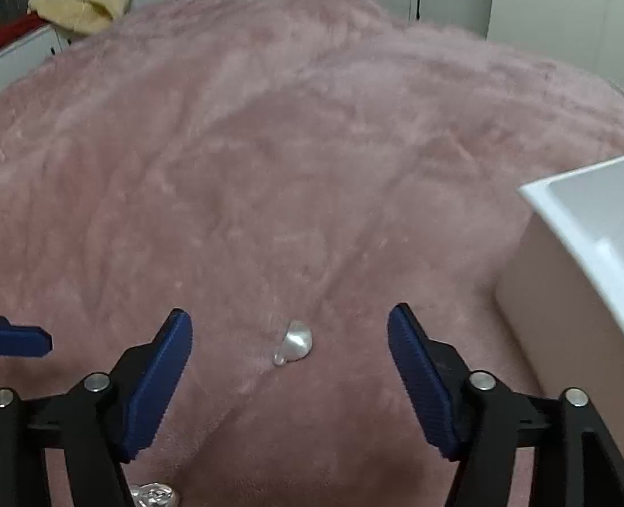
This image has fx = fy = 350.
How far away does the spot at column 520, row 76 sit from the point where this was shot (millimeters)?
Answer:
Close to 401 mm.
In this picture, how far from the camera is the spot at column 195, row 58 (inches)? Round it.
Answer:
The camera is 13 in from the spot at column 195, row 58.
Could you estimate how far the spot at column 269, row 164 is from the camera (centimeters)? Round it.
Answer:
That's 27 cm.
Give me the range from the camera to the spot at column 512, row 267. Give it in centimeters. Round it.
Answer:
That's 19 cm.
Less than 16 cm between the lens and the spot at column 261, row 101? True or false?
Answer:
False
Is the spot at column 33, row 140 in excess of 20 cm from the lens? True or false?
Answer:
True
